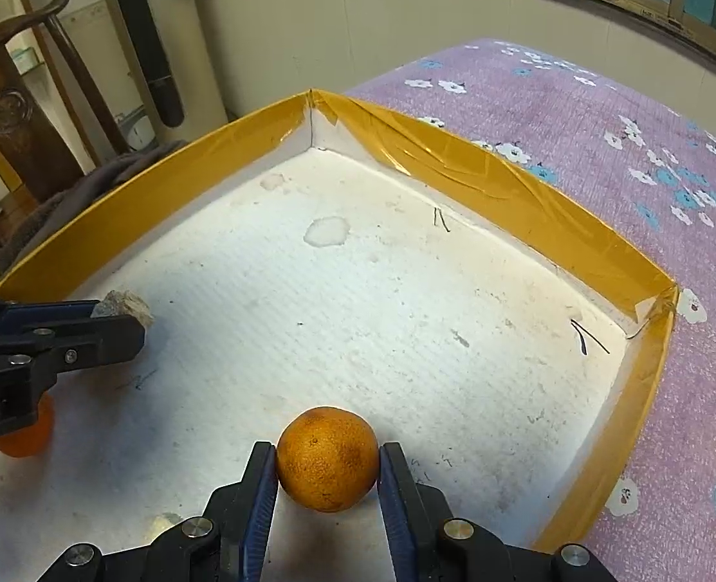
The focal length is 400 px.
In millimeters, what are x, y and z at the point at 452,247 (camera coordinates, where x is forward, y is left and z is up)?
(189, -46, 22)

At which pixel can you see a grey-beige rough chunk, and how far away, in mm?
(128, 305), 149 mm

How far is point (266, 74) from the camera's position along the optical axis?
5.065ft

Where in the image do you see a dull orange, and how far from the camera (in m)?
[327,468], 0.098 m

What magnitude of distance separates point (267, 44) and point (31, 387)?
5.704 feet

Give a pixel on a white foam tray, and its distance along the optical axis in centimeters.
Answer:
(358, 307), 16.7 centimeters

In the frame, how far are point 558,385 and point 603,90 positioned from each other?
0.40m

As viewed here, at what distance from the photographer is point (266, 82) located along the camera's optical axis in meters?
1.58

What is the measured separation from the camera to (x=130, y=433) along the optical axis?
0.13 metres

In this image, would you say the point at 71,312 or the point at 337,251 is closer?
the point at 71,312

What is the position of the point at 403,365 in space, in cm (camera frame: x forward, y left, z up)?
(15.0, -1.8, -2.8)

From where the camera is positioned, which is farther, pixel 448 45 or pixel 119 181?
pixel 448 45

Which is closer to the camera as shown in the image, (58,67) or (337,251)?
(337,251)

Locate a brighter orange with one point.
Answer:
[27, 434]

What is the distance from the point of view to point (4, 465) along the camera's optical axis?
0.375ft

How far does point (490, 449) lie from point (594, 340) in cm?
7.5

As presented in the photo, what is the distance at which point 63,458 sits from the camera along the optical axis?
121 mm

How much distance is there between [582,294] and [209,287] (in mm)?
178

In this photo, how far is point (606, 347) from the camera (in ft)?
0.51

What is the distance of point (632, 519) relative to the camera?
10.6 cm

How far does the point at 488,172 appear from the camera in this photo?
0.18 m
